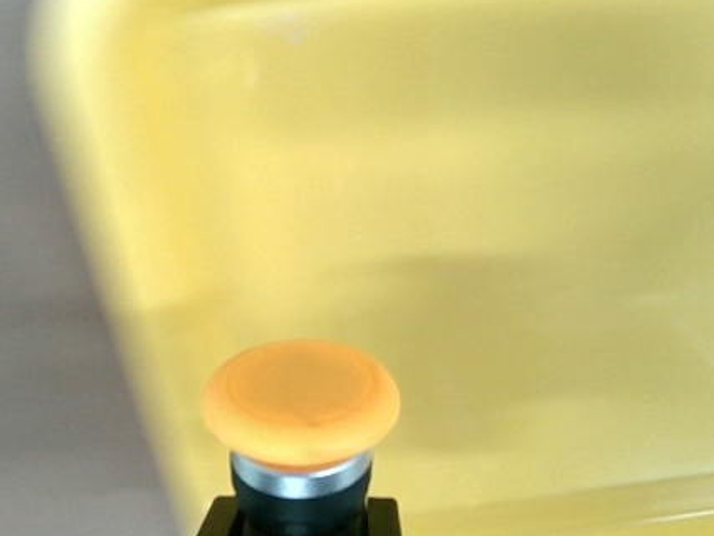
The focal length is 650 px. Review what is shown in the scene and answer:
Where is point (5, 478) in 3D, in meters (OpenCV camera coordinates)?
(-0.134, 0.080, 0.242)

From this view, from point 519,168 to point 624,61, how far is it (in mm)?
43

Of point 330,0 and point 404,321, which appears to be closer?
point 330,0

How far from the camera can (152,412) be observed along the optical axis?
234 millimetres

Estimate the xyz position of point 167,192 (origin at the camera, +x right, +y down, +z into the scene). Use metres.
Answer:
(-0.056, -0.022, 0.194)

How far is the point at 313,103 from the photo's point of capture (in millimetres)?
194

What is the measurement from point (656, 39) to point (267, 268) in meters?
0.14

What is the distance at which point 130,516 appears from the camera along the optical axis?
25.3 centimetres

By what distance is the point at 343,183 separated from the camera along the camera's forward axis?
0.20 metres

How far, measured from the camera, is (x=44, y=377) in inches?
8.85

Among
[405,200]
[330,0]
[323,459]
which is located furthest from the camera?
[405,200]

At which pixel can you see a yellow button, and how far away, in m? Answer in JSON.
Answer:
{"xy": [301, 402], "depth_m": 0.126}

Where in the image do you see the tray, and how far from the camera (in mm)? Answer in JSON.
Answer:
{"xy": [518, 231], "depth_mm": 214}

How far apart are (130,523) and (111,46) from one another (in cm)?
18.3

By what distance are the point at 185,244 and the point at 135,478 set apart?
105 mm

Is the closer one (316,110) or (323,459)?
(323,459)

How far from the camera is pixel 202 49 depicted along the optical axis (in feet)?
0.60

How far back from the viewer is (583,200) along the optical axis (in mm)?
212

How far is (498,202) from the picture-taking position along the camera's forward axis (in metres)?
0.21
